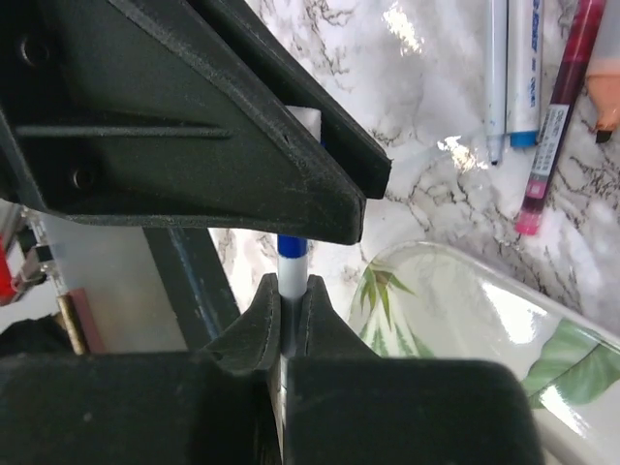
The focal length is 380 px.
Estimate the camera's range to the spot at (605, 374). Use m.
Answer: 0.172 metres
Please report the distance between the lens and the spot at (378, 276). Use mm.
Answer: 234 millimetres
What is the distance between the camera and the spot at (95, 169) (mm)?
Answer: 102 millimetres
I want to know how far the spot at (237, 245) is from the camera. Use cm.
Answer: 33.8 centimetres
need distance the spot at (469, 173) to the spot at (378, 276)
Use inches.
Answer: 3.1 inches
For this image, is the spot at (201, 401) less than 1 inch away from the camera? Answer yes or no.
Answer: no
